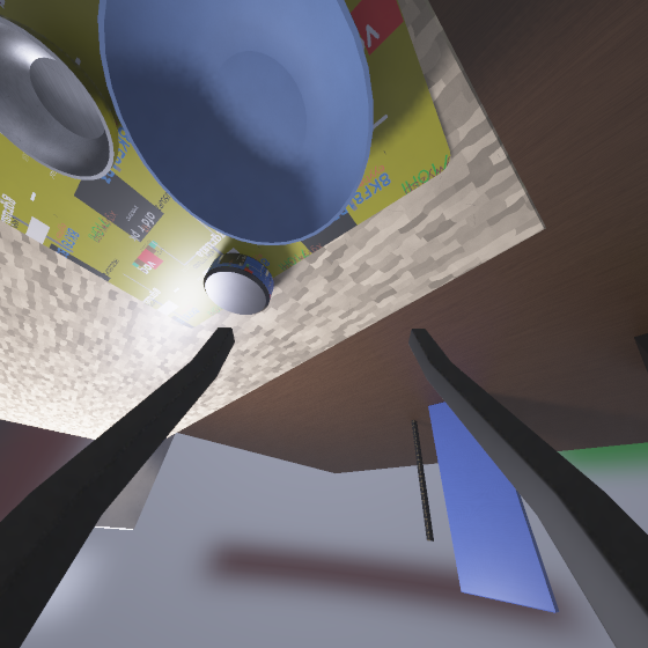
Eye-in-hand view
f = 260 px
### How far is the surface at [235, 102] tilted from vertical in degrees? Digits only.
90

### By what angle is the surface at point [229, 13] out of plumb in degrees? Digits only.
56

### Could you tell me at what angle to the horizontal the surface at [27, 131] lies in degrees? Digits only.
64

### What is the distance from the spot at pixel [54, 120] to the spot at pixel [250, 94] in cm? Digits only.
17.8

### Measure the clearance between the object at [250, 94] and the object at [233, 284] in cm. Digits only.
5.6

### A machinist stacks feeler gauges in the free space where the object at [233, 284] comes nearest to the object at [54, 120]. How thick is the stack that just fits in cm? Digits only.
11.8

